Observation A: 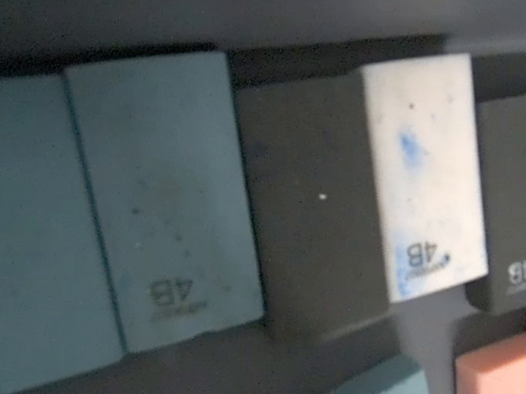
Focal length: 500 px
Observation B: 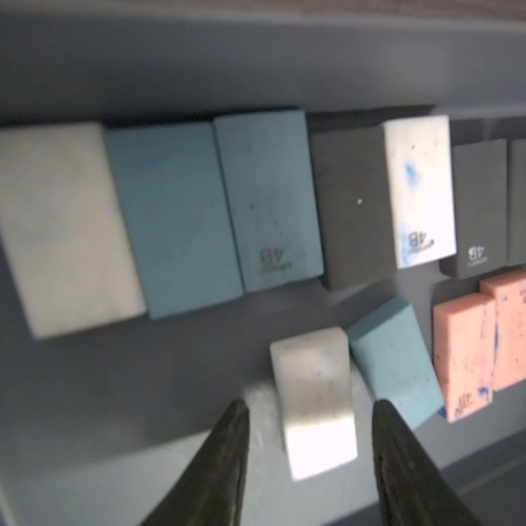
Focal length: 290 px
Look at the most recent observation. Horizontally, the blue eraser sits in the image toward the right.
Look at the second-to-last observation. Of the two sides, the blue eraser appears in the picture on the left.
